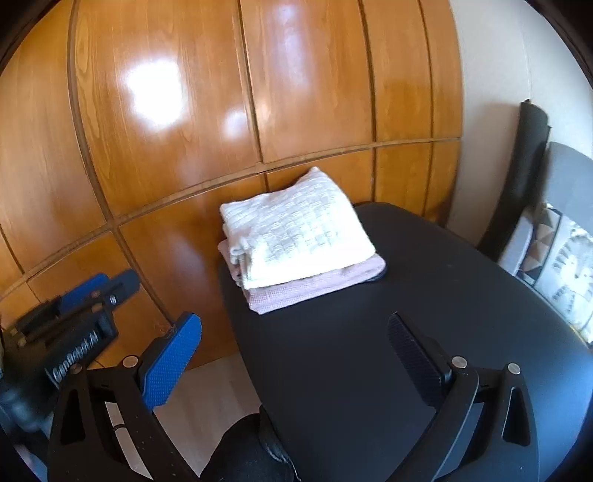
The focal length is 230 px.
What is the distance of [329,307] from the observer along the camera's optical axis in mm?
384

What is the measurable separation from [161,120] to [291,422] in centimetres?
56.3

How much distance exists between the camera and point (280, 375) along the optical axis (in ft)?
0.957

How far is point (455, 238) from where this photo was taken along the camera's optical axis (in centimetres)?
48.0

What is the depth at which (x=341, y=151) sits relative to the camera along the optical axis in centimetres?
58.6

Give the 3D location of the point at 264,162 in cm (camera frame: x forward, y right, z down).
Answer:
(50.8, -6.8, -19.9)

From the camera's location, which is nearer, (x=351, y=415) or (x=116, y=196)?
(x=351, y=415)

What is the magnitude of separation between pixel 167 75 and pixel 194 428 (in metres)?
1.028

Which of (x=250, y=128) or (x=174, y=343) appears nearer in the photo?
(x=174, y=343)

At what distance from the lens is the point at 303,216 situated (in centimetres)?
39.3

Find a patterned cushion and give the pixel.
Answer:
(567, 267)

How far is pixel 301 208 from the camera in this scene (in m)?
0.405

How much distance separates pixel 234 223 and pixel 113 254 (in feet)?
1.056

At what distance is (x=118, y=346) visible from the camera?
20.62 inches

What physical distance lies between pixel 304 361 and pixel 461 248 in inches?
17.82

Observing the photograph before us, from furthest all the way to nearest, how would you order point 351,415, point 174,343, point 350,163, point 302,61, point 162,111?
point 350,163 > point 302,61 > point 162,111 > point 351,415 > point 174,343

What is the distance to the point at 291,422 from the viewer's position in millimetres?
230

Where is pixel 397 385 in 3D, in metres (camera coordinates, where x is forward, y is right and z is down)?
(0.250, 0.147, 0.194)
